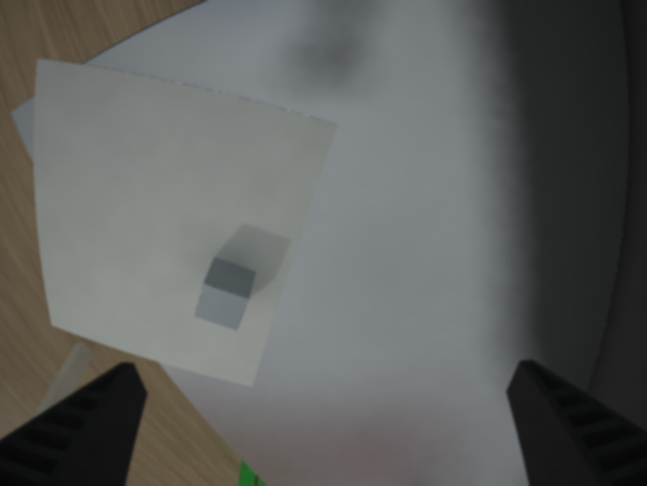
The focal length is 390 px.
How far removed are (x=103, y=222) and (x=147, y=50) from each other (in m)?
0.200

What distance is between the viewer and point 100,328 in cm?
48.8

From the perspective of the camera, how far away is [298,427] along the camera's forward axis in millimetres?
598

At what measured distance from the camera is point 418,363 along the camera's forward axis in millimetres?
517

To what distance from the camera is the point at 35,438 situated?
6.1cm

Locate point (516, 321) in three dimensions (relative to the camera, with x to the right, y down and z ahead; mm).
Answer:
(261, 106, 481)

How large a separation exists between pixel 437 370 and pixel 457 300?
0.130m

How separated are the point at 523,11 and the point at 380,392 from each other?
0.516 meters

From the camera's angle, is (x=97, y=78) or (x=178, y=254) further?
(x=178, y=254)

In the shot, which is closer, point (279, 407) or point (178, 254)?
point (178, 254)

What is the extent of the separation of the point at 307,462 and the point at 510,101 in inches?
26.55

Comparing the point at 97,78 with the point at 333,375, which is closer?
the point at 97,78

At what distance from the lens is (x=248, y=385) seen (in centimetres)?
53.8

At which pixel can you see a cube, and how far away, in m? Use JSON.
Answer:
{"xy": [225, 293], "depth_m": 0.388}

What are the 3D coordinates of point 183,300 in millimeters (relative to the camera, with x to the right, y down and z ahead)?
(-170, 70, 457)

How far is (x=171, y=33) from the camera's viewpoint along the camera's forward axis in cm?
30.3

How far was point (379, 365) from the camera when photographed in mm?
517

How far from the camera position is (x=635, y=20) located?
273 mm
